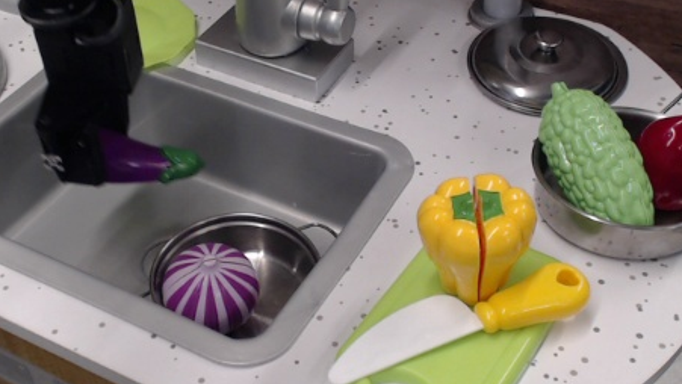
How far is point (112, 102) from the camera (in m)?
0.55
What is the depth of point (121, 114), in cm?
55.4
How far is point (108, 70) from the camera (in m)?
0.48
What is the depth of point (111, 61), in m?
0.48
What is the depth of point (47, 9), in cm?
46.3
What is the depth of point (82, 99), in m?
0.48
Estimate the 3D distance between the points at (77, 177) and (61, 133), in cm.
4.3
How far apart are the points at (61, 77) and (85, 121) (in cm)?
2.6
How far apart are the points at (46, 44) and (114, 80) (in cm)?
3.9
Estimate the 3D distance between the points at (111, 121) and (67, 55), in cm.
8.4
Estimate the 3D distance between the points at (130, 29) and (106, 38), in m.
0.02
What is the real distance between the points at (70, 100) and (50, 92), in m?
0.01
